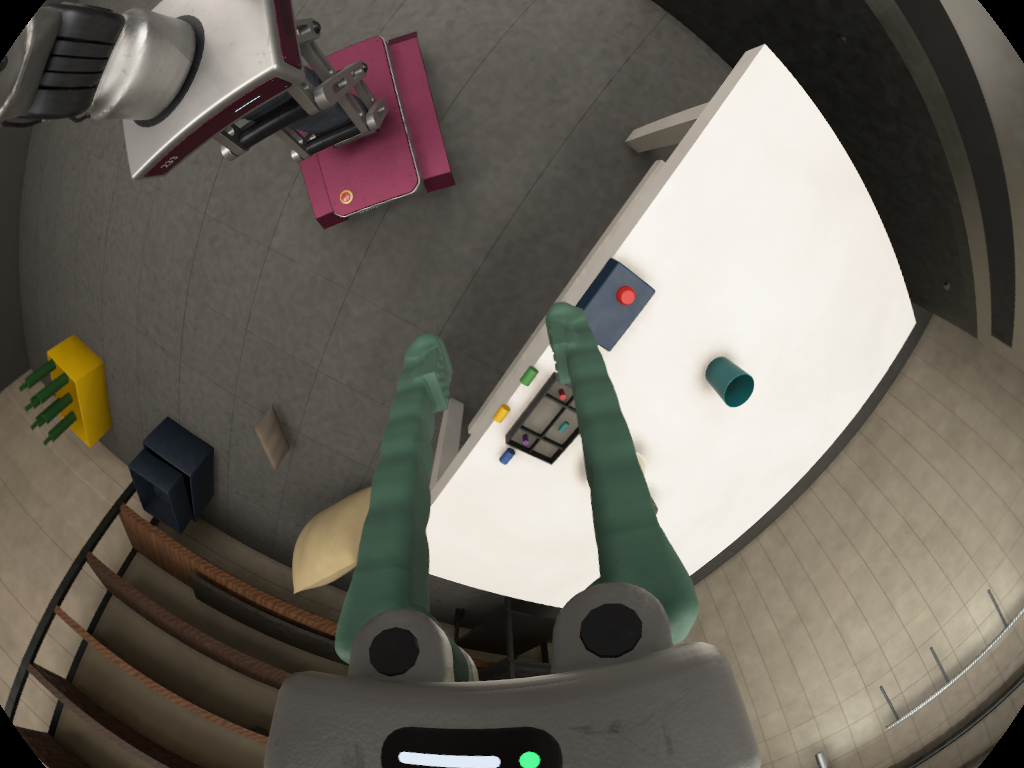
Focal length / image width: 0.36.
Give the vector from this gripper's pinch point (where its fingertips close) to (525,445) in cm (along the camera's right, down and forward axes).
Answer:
(3.6, 15.2, 60.7)

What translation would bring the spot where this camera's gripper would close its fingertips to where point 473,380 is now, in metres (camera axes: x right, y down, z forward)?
(-0.170, 0.003, 1.498)

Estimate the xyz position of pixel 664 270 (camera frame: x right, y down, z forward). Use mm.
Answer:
(283, -211, 614)

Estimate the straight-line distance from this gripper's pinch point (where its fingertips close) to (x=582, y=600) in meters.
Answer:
0.135

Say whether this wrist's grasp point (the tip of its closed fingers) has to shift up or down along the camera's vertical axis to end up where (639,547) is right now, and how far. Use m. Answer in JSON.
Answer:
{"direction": "down", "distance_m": 0.049}

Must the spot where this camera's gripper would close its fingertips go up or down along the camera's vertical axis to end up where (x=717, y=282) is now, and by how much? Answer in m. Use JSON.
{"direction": "up", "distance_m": 0.182}

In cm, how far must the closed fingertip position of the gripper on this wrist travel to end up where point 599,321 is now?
47.0

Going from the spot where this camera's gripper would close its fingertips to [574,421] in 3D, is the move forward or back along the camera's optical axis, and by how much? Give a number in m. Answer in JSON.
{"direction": "forward", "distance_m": 0.582}

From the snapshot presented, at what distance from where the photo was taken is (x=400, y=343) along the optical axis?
5.125ft

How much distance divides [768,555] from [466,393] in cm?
291.3

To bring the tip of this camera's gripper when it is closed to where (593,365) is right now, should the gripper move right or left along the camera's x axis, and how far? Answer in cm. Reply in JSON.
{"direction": "right", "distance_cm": 3.4}

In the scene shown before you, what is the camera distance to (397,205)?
1273 mm

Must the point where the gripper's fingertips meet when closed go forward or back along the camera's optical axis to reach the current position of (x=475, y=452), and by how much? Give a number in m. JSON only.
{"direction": "forward", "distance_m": 0.623}

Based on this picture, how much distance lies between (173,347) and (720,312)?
2536 mm

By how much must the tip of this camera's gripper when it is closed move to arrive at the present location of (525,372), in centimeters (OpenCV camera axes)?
(3.3, -0.2, 51.8)

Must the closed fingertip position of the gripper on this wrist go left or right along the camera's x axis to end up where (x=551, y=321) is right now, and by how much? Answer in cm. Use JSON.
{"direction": "right", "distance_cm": 2.4}

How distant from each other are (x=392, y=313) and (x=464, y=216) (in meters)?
0.513

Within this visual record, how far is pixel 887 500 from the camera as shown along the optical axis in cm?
158.5

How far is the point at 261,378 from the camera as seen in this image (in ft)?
5.256

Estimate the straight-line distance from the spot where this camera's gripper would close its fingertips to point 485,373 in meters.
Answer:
1.488
